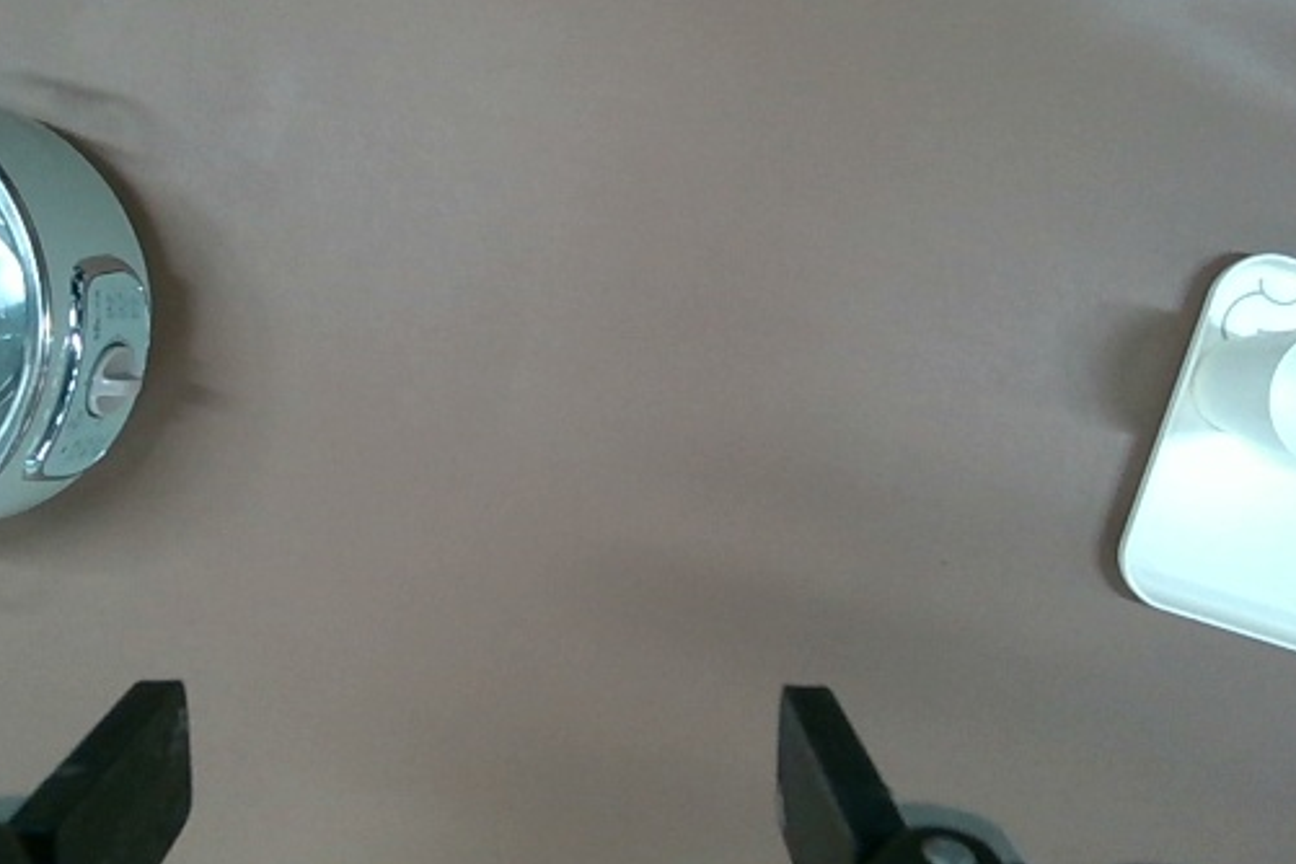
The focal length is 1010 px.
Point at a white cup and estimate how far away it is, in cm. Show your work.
Position in the image: (1289, 389)
Edge pixels: (1279, 332), (1279, 451)
Span in pixels = 451 - 332 = 119 px
Physical span ~ 6.5 cm
Depth = focal length * physical span / span in pixels = 1010 * 6.5 / 119 = 55.2 cm
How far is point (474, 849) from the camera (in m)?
0.623
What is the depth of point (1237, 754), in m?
0.610
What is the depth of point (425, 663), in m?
0.617
